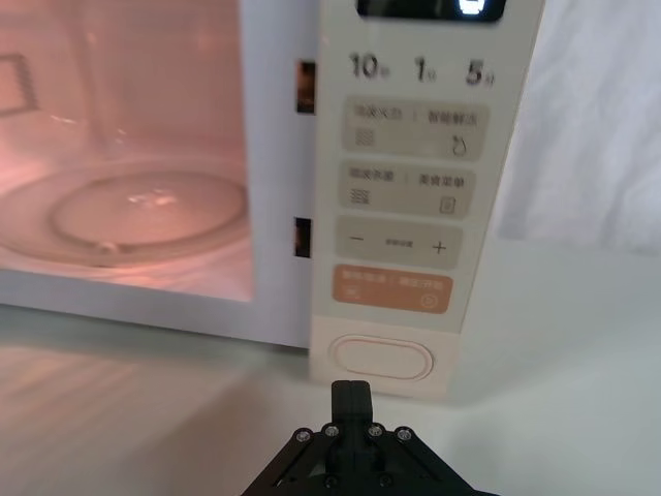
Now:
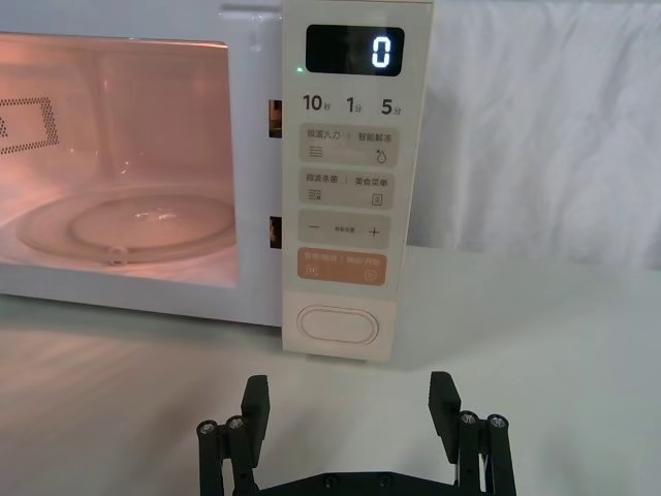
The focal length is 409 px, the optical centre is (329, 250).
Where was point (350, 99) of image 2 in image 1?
[420, 62]
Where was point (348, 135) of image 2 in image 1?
[413, 115]
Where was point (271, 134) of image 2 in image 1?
[299, 109]
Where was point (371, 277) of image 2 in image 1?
[430, 303]
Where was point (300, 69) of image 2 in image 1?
[347, 13]
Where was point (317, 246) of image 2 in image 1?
[360, 263]
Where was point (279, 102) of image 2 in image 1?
[310, 65]
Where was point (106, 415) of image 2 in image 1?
[90, 476]
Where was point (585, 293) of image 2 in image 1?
[659, 297]
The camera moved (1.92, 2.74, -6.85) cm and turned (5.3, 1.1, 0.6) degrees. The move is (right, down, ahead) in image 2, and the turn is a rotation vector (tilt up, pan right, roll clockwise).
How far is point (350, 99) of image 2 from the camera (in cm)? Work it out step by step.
Match in image 1: (420, 62)
Lens distortion: small
Corrected for the turn = (420, 62) rotated by (-5.3, -1.1, -0.6) degrees = (407, 106)
Parallax in x = 407 - 350 = 57 px
Pixels from centre = 407 - 329 = 78 px
Depth = (focal length * move right - pixels from centre * move ahead) / parallax = (409 * 1.92 - 78 * (-6.85)) / 57 = (785.28 - (-534.3)) / 57 = 1319.58 / 57 = 23.2 cm
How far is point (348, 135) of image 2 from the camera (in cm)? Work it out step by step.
Match in image 1: (413, 115)
Lens distortion: small
Corrected for the turn = (413, 115) rotated by (-5.3, -1.1, -0.6) degrees = (402, 155)
Parallax in x = 402 - 348 = 54 px
Pixels from centre = 402 - 329 = 73 px
Depth = (focal length * move right - pixels from centre * move ahead) / parallax = (409 * 1.92 - 73 * (-6.85)) / 54 = (785.28 - (-500.05)) / 54 = 1285.33 / 54 = 23.8 cm
